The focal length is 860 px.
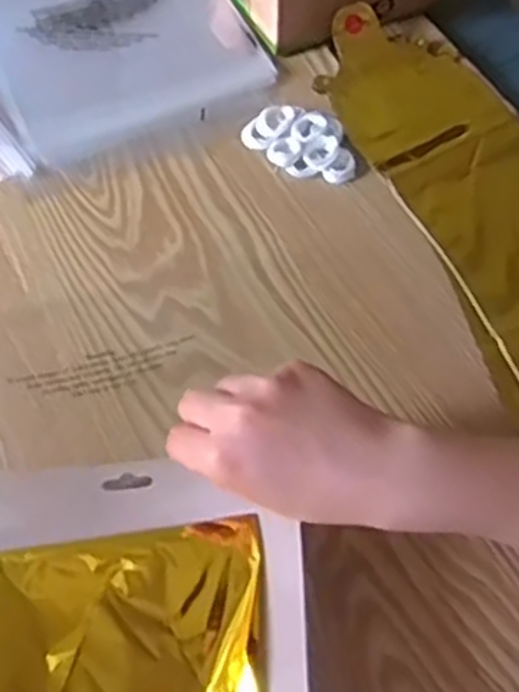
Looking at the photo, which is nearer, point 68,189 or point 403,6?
point 68,189

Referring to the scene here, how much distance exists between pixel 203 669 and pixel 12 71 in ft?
1.573

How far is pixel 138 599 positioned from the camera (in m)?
0.440

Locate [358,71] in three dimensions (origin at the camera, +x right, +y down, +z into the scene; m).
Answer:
(0.078, -0.216, 0.669)

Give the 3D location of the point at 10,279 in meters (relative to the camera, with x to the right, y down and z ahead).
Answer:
(-0.167, -0.045, 0.580)

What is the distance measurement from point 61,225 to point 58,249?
21mm

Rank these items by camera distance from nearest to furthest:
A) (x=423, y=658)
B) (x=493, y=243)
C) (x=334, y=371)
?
(x=423, y=658) → (x=334, y=371) → (x=493, y=243)

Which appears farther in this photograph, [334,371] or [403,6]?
[403,6]

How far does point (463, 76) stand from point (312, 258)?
0.220 m

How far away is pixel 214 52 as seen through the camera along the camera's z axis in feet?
2.299

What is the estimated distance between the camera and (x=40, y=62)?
2.238 feet

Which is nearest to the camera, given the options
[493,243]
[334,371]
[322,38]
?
[334,371]

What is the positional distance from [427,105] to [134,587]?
0.432 meters

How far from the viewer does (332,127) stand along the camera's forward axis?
2.117 feet

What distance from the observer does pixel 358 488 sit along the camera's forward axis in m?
0.394

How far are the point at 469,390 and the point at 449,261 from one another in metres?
0.103

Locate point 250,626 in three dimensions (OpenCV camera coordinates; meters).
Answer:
(-0.004, 0.137, 0.429)

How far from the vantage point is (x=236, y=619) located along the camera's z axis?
435mm

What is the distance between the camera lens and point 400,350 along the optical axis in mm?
569

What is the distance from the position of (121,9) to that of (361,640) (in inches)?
21.08

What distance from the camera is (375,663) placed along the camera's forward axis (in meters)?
0.470

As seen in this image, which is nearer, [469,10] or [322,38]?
[322,38]

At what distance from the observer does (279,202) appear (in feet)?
2.045
